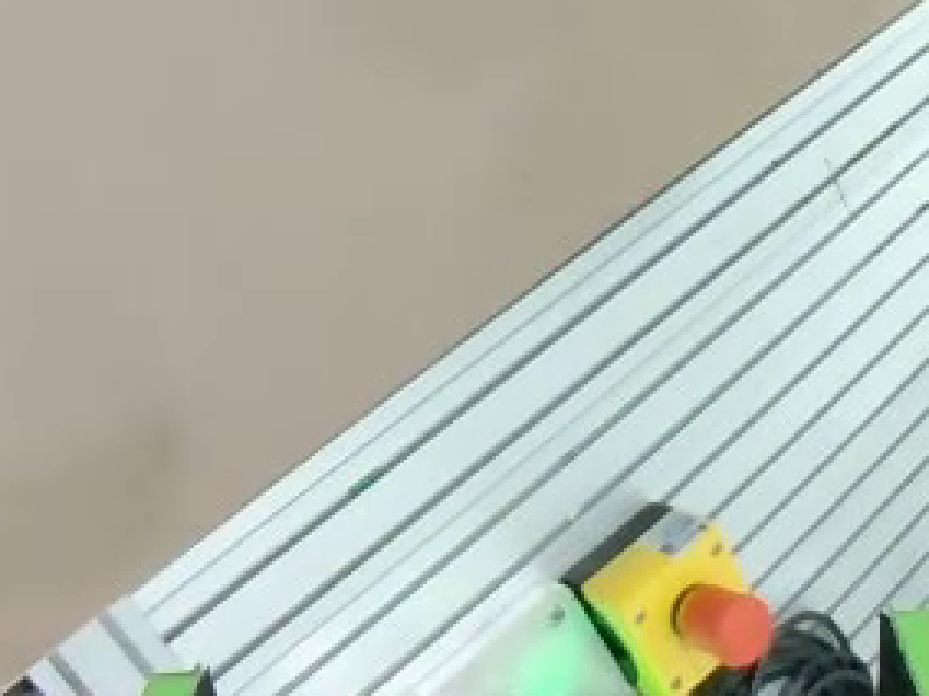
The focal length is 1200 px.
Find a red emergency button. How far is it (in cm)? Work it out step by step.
Pixel: (723, 625)
Opposite edges: (676, 609), (770, 640)
Apparent size = √((770 - 676)² + (640 - 609)²) = 99 px
Physical size ≈ 5.0 cm
Depth = focal length × physical size / apparent size = 1200 × 5.0 / 99 = 60.6 cm
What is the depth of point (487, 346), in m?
0.60
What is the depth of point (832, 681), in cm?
72.3
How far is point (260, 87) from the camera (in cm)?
39.2
